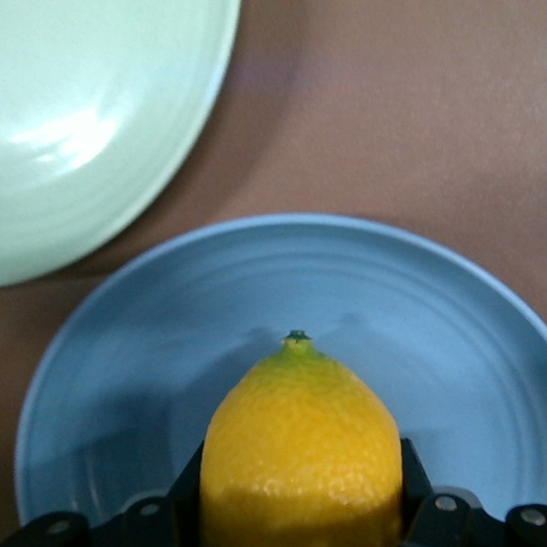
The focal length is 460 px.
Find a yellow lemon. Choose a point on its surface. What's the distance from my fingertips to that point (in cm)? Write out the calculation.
Where the fingertips would meet: pixel (308, 456), depth ≈ 16.4 cm
Yellow lemon: pixel (300, 466), depth ≈ 10.6 cm
Ahead = object depth - fingertip depth = 10.6 - 16.4 = -5.8 cm
Right of the fingertips ≈ 0.2 cm
Down from the fingertips ≈ -1.9 cm
Distance = sqrt(ahead^2 + right^2 + down^2) = sqrt((-5.8)^2 + 0.2^2 + (-1.9)^2) = 6.1 cm
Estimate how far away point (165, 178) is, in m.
0.129
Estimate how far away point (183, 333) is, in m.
0.161
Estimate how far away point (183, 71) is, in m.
0.130
